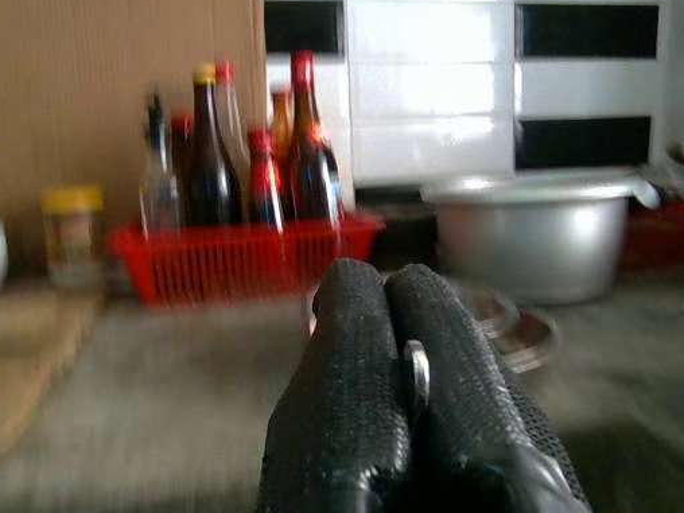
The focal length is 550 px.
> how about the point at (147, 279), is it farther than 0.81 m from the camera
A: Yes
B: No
B: No
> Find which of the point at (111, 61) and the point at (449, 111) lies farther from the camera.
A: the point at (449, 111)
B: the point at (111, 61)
A: the point at (449, 111)
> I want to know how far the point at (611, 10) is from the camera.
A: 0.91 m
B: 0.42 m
A: 0.91 m
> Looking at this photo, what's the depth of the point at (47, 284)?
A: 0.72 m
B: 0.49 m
A: 0.72 m
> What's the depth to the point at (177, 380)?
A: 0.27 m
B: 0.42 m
B: 0.42 m
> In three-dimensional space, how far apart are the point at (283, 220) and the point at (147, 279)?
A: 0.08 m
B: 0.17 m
B: 0.17 m
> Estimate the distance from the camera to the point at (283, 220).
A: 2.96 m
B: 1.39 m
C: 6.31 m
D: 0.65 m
D: 0.65 m
